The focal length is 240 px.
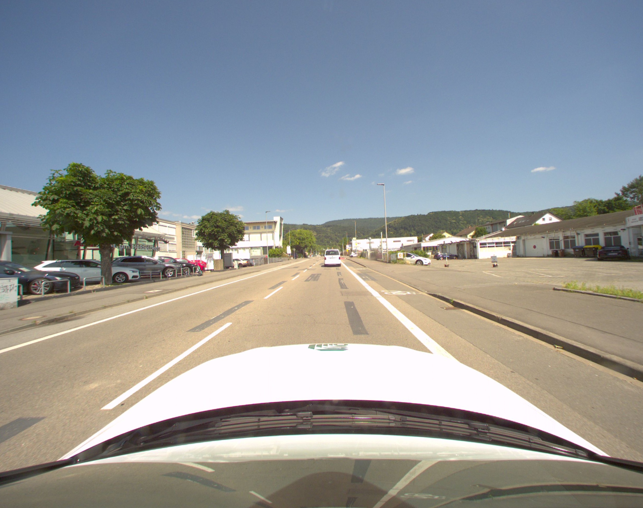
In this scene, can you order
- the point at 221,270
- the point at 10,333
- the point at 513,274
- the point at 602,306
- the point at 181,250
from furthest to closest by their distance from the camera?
the point at 181,250 > the point at 221,270 > the point at 513,274 > the point at 10,333 > the point at 602,306

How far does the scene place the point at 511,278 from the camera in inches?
437

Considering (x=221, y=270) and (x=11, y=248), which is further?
(x=221, y=270)

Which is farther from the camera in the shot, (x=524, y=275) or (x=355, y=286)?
(x=524, y=275)

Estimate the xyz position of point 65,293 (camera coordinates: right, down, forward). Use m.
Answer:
(-11.07, 1.70, 10.76)

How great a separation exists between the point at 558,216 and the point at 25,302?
11278cm

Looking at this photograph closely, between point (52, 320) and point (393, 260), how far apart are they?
24686 millimetres

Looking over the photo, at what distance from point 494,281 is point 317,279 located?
8.62 metres

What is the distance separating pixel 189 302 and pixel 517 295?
1043 cm

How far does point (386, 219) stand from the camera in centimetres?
2825

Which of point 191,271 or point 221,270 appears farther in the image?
point 221,270

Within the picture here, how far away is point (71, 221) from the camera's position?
11.6 m

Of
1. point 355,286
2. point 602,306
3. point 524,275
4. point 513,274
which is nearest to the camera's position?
point 602,306

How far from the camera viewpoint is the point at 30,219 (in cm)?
1602

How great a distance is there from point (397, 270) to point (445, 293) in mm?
10800

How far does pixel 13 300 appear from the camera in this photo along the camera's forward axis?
8.73 metres

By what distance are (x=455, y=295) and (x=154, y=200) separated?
17.1 m

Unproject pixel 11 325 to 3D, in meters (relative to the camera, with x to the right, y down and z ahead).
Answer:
(-8.33, 1.90, 6.73)

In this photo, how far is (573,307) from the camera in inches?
207

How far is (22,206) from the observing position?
57.0ft

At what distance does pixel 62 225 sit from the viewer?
11.7m

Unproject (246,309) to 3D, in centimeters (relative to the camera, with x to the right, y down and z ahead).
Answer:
(-210, 153, 696)

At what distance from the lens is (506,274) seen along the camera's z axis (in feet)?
44.4
